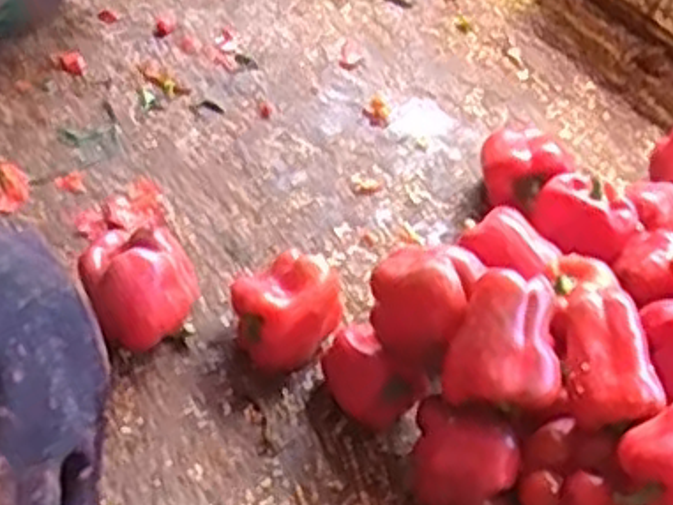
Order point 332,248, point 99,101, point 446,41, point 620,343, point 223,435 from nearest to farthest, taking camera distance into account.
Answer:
point 620,343 → point 223,435 → point 332,248 → point 99,101 → point 446,41

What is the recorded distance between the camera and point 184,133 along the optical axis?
3.790 ft

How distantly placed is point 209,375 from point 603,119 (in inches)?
25.15

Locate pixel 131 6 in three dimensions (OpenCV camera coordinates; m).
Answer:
(-0.281, -0.338, 1.388)

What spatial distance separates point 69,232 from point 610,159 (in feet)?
2.038

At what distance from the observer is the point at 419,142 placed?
116.6 cm

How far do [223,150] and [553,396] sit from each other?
513 mm

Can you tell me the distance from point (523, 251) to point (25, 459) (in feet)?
2.185

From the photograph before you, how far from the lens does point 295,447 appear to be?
838 millimetres

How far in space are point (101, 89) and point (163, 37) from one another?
0.435 feet

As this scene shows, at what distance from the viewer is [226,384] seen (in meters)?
0.875

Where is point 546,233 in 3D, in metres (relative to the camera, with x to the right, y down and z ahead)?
(0.207, -0.018, 0.990)

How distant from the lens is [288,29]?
4.412 ft

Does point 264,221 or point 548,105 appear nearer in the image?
point 264,221

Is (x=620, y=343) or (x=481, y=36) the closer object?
(x=620, y=343)

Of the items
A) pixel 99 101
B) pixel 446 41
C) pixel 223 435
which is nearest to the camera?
pixel 223 435

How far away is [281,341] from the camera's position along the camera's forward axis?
85.5 centimetres

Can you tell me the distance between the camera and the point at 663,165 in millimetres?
1117

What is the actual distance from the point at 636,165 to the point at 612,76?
0.622ft

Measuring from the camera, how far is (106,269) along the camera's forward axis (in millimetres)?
846

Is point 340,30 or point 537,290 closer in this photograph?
point 537,290

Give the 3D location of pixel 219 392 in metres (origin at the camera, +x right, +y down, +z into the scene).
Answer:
(-0.100, 0.121, 0.866)

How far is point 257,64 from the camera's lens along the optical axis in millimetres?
1276
